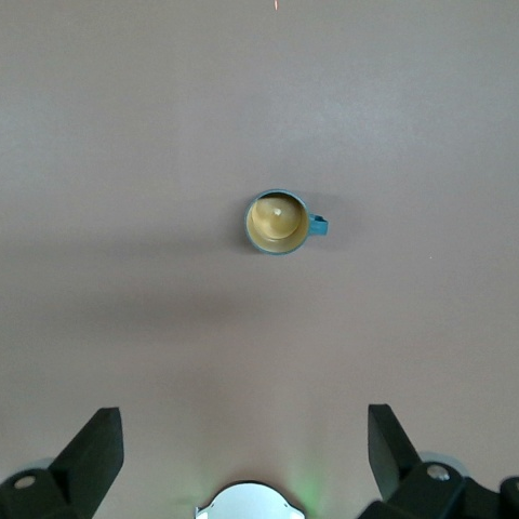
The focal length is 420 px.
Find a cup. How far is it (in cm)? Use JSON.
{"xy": [278, 221], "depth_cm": 61.2}
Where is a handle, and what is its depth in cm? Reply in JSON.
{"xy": [319, 226], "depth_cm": 58.3}
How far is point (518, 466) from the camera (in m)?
0.698
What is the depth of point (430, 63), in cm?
56.2
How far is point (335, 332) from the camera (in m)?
0.652
